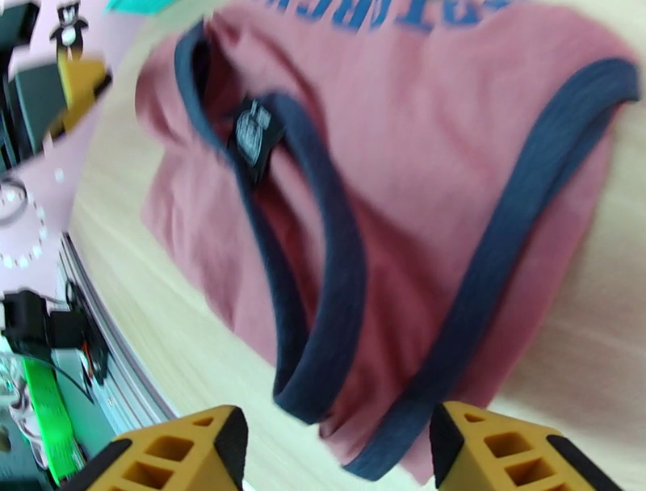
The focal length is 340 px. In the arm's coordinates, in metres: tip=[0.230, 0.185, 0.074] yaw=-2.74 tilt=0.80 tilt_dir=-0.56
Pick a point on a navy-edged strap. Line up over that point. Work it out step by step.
Navy-edged strap: pixel (317, 357)
Going straight down, the gripper lands at: (383, 398)
Error right in the picture: about -0.014 m
Error up in the picture: about 0.019 m
Picture right, in the arm's axes = (cos(yaw), sin(yaw)) = (cos(-2.74), sin(-2.74)) = (-0.920, -0.391)
Picture up, in the arm's axes = (-sin(yaw), cos(yaw)) = (0.391, -0.920)
Move = error right * picture right + error up * picture up = -0.014 * (-0.920, -0.391) + 0.019 * (0.391, -0.920) = (0.020, -0.012) m
Target = tip + move = (0.230, 0.185) + (0.020, -0.012) = (0.250, 0.173) m
Length of the move = sqrt(0.020^2 + (-0.012)^2) = 0.023 m
Already lined up (within 0.02 m)? 0.023 >= 0.02, so no
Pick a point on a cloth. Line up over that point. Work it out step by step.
Cloth: pixel (400, 249)
Going straight down, the gripper lands at: (383, 398)
Error right in the picture: about 0.000 m
Error up in the picture: about 0.057 m
Picture right, in the arm's axes = (cos(yaw), sin(yaw)) = (cos(-2.74), sin(-2.74)) = (-0.920, -0.391)
Picture up, in the arm's axes = (-sin(yaw), cos(yaw)) = (0.391, -0.920)
Move = error right * picture right + error up * picture up = 0.000 * (-0.920, -0.391) + 0.057 * (0.391, -0.920) = (0.022, -0.052) m
Target = tip + move = (0.230, 0.185) + (0.022, -0.052) = (0.252, 0.133) m
Length of the move = sqrt(0.022^2 + (-0.052)^2) = 0.056 m
Already lined up (within 0.02 m)? 0.056 >= 0.02, so no
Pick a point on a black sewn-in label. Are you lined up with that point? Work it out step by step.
Black sewn-in label: pixel (258, 130)
Going straight down, the gripper lands at: (383, 398)
Error right in the picture: about -0.069 m
Error up in the picture: about 0.128 m
Picture right, in the arm's axes = (cos(yaw), sin(yaw)) = (cos(-2.74), sin(-2.74)) = (-0.920, -0.391)
Picture up, in the arm's axes = (-sin(yaw), cos(yaw)) = (0.391, -0.920)
Move = error right * picture right + error up * picture up = -0.069 * (-0.920, -0.391) + 0.128 * (0.391, -0.920) = (0.114, -0.091) m
Target = tip + move = (0.230, 0.185) + (0.114, -0.091) = (0.344, 0.094) m
Length of the move = sqrt(0.114^2 + (-0.091)^2) = 0.146 m
Lined up (within 0.02 m)? 0.146 >= 0.02, so no
